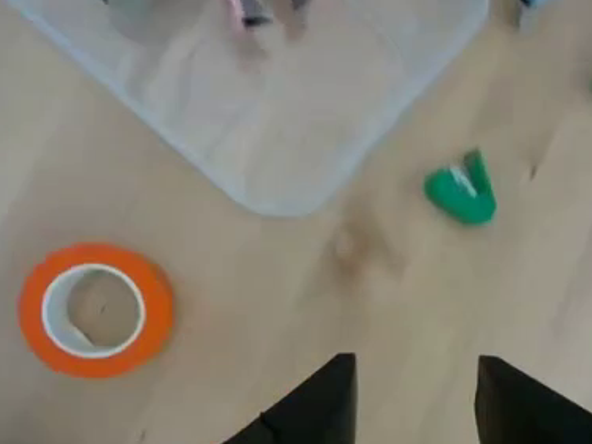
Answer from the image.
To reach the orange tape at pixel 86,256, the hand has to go left.
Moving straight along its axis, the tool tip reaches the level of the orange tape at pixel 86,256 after 4.9 in.
